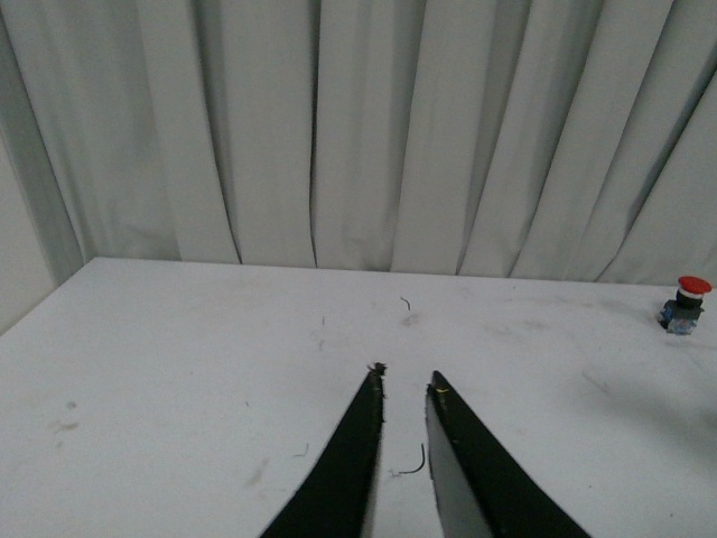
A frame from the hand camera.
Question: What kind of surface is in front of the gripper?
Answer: It is a flat, white tabletop with some smudges and dark marks on it.

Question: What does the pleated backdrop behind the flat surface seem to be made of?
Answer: It seems to be made of fabric.

Question: What's the range from the camera to point (380, 226), in mm? No need to be exact. Number only.
Answer: 672

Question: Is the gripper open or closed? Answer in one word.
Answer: Open

